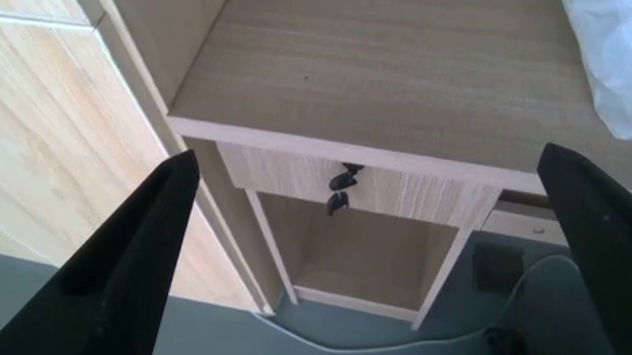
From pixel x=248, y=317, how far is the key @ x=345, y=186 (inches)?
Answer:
Approximately 27.6 inches.
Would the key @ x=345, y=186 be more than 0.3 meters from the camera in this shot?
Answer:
yes
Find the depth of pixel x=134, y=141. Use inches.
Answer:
Maybe 17.6 inches.
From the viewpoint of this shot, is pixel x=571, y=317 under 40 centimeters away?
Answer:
no
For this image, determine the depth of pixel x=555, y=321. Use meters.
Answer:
Close to 0.984 meters.
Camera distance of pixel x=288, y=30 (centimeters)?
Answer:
Maybe 47.2 centimeters.
